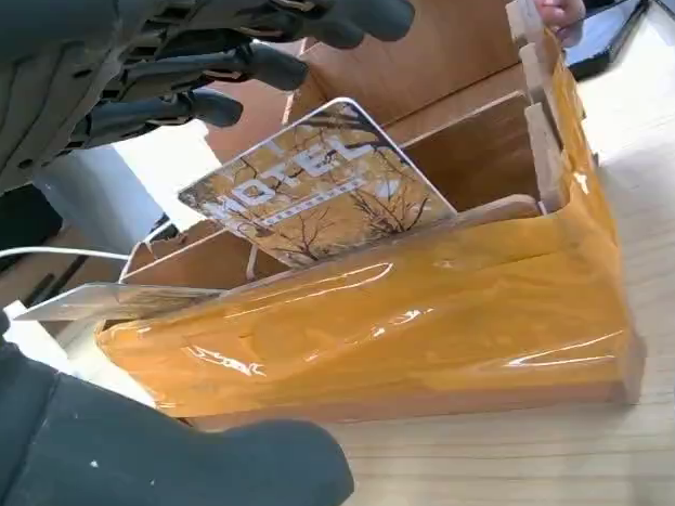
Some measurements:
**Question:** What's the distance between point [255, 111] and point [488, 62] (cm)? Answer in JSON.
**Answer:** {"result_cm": 13}

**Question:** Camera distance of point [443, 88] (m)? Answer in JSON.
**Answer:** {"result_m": 0.22}

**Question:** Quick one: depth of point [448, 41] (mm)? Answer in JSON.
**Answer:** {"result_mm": 207}

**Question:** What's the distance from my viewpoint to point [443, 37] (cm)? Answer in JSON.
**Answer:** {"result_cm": 21}

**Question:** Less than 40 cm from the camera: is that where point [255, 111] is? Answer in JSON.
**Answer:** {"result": true}

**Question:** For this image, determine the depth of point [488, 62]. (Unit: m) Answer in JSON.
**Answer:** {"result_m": 0.21}

